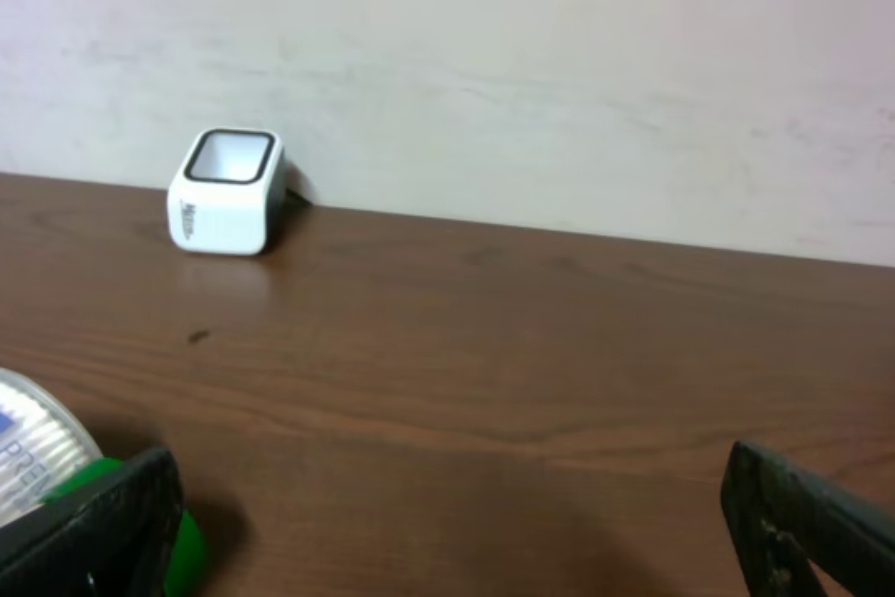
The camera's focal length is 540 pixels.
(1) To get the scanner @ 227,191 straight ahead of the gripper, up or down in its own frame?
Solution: down
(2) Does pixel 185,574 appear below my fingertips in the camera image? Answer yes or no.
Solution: yes
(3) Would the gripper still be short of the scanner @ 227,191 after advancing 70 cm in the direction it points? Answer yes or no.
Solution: no
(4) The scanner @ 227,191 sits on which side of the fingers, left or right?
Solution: left
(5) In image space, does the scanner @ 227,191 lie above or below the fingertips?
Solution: above
